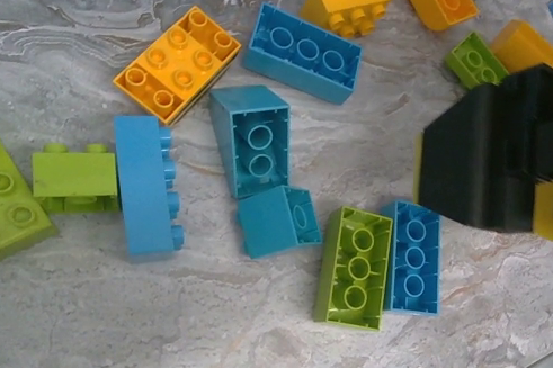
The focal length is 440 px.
How long is the green lego seen at (351, 284) at its longest point (centimeters)?
Answer: Probably 6.3 cm.
From this vantage point, how far off is the small green square brick seen at (472, 60) (centimeters)?
Answer: 31.9 cm, roughly.
Do you know how wide the orange lego seen at (167, 79) is (centimeters)?
Answer: The orange lego seen at (167, 79): about 3.4 cm.
Measure the width of the green lego seen at (351, 284) from the image. [centimeters]
Answer: Something like 3.5 cm.
Could you tell me how far apart the green lego seen at (351, 284) and the orange lego seen at (167, 79) really are (centimeters)?
Answer: Around 14.1 cm.
